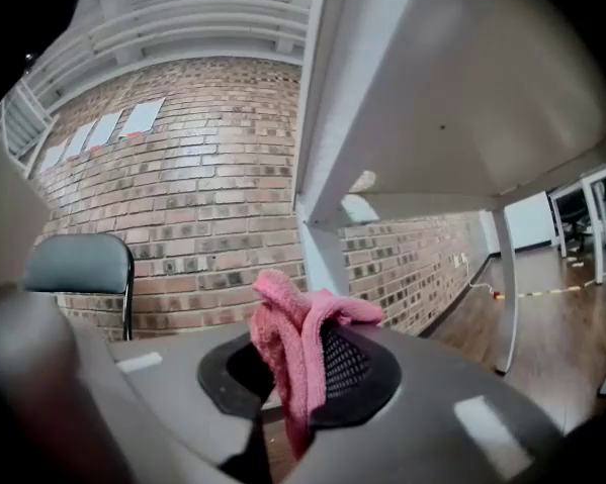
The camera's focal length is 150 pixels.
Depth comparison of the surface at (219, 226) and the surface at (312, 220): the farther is the surface at (219, 226).
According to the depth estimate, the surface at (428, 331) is 740 mm from the camera.
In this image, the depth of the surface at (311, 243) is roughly 198 mm.
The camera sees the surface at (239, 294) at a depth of 475 mm.
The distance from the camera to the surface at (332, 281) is 193 mm.
